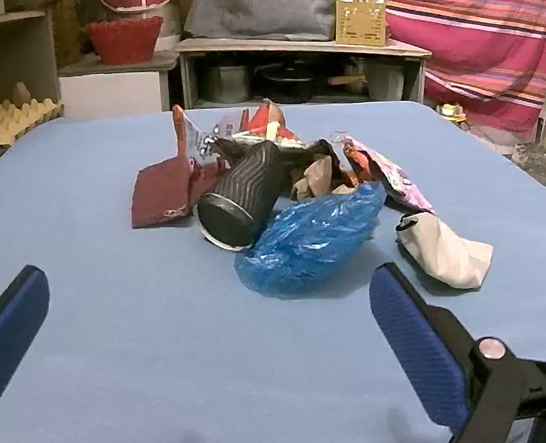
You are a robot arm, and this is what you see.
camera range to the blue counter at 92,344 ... 23.0 cm
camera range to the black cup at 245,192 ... 30.2 cm
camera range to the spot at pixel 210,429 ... 19.0 cm
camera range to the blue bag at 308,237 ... 26.3 cm
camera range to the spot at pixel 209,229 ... 32.7 cm
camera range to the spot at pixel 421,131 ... 57.3 cm
